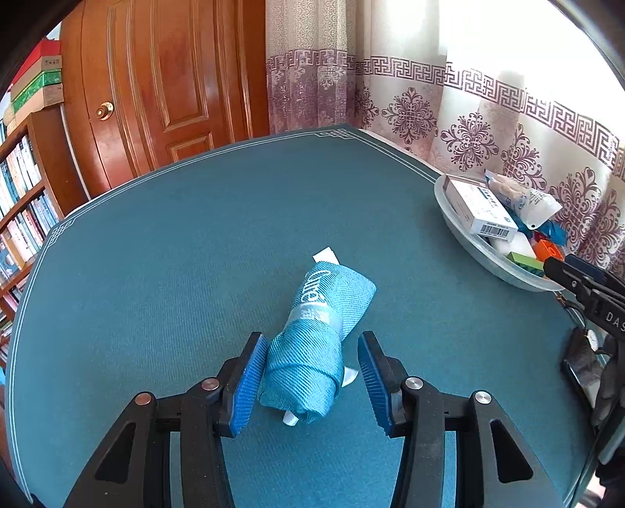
Given point [509, 185] and point [284, 138], return the one farther from the camera.
That would be point [284, 138].
Quick one: point [439, 263] or point [509, 343], which is farther out from the camera?
That's point [439, 263].
is point [158, 283] nearer to camera compared to point [396, 348]
Nope.
